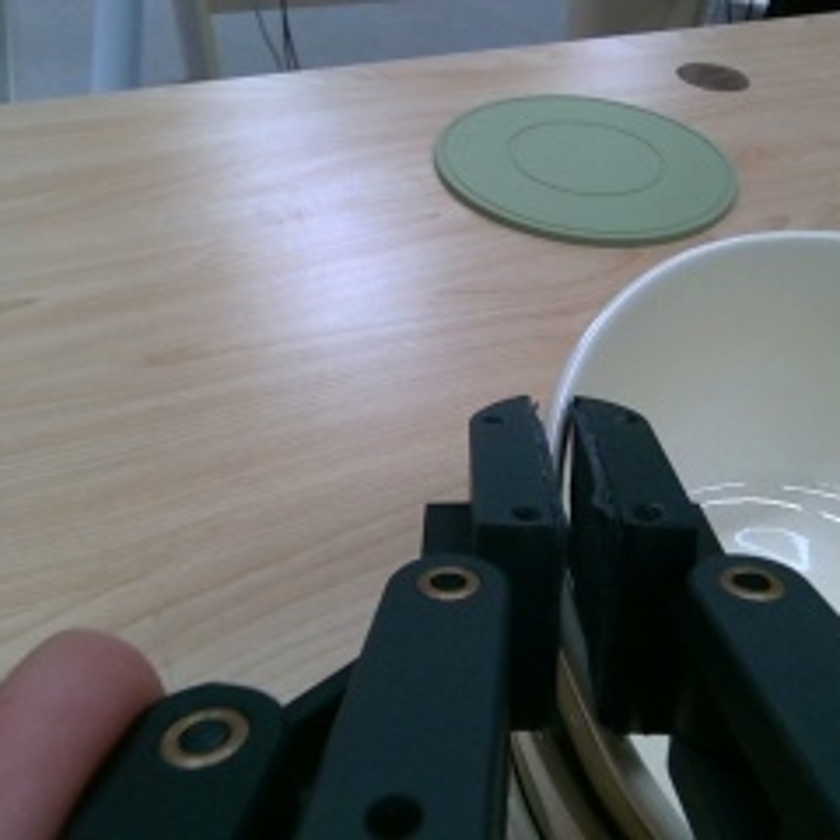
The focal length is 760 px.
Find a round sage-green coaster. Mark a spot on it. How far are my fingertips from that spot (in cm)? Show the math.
Where the fingertips would meet: pixel (555, 463), depth ~ 11.2 cm
Round sage-green coaster: pixel (586, 169), depth ~ 39.1 cm
Forward = object depth - fingertip depth = 39.1 - 11.2 = 27.9 cm
Right of the fingertips ~ 4.3 cm
Down from the fingertips ~ -13.5 cm
Distance = sqrt(forward**2 + right**2 + down**2) = sqrt(27.9**2 + 4.3**2 + (-13.5)**2) = 31.3 cm
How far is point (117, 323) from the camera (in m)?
0.289
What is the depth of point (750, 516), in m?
0.189
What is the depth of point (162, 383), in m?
0.269
